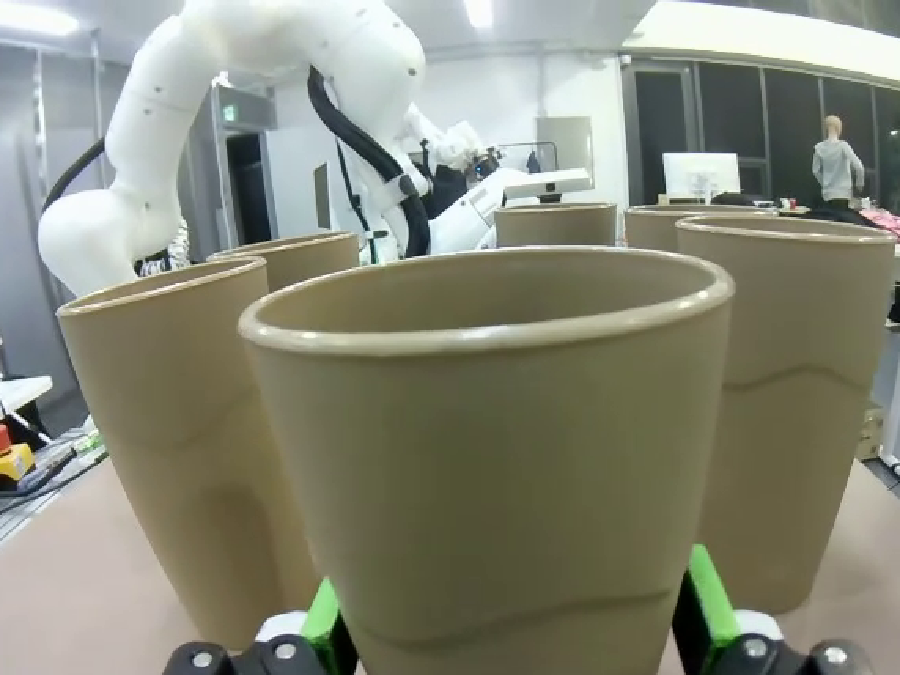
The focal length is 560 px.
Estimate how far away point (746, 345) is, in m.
0.171
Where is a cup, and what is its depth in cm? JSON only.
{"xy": [493, 417], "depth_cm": 6.2}
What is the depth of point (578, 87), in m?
5.273
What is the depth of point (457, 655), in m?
0.081
